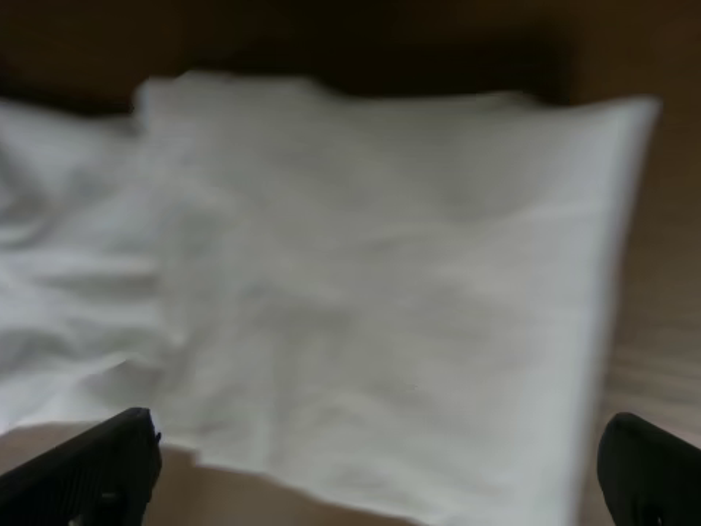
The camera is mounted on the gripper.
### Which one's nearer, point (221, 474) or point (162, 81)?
point (162, 81)

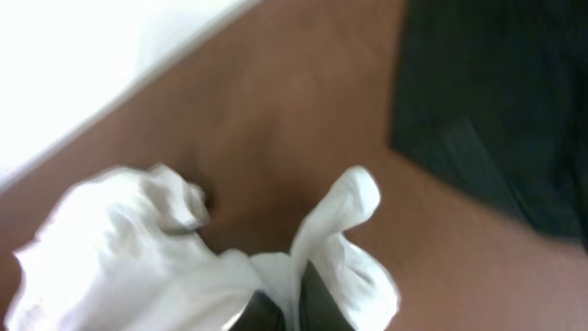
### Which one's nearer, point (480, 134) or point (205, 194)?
point (480, 134)

